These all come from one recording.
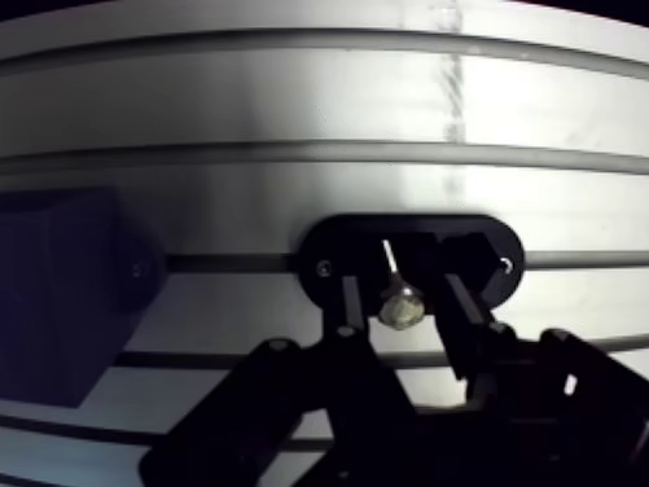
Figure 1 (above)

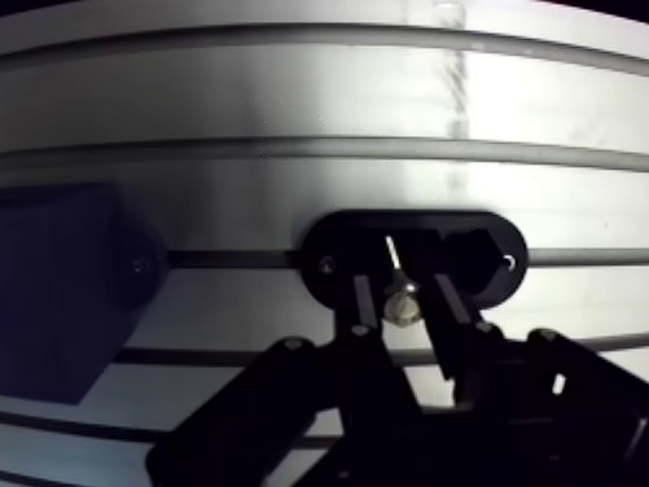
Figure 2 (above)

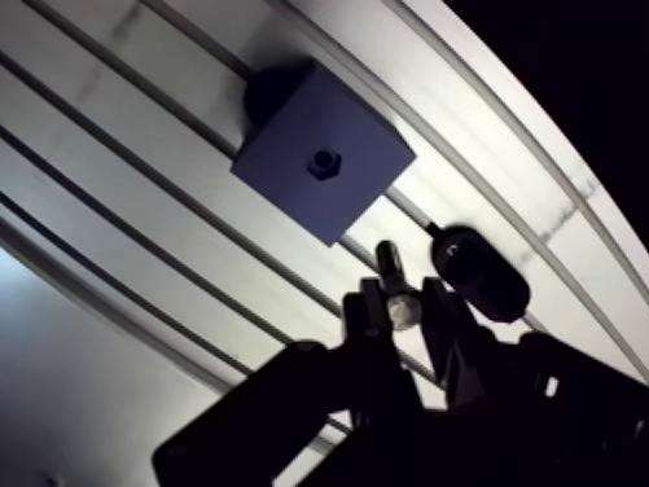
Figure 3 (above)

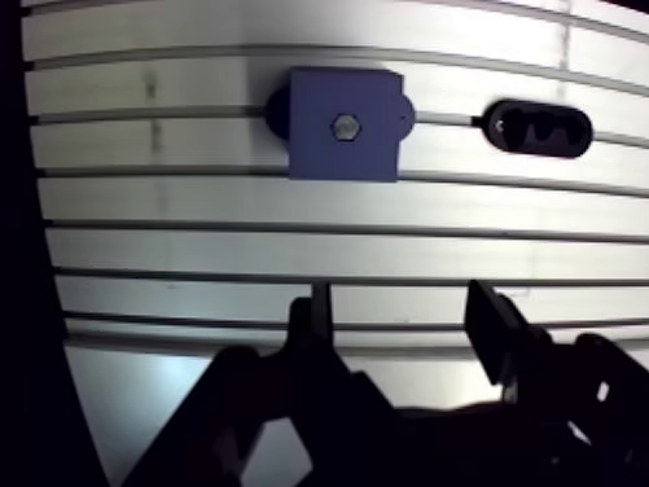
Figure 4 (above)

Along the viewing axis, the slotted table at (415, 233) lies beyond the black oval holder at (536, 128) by 6.8 cm.
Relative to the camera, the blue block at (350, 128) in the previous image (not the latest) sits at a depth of 26.4 cm.
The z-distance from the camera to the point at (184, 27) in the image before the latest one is 30.5 cm.
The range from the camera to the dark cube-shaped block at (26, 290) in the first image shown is 15.1 cm.
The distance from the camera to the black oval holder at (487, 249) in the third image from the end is 20.7 cm.
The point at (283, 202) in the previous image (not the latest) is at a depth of 28.1 cm.
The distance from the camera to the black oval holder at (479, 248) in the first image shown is 20.9 cm.
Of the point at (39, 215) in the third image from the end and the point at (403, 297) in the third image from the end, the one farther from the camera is the point at (403, 297) in the third image from the end.
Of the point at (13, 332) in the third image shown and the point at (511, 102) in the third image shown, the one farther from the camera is the point at (13, 332) in the third image shown.
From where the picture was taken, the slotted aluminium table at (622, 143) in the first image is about 21.5 cm away.
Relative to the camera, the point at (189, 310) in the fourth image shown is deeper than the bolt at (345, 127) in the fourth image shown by 13.3 cm.
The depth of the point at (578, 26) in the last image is 36.1 cm.
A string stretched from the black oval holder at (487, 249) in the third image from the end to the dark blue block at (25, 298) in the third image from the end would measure 18.5 cm.
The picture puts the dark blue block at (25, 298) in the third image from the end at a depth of 15.1 cm.
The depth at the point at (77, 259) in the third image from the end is 17.0 cm.
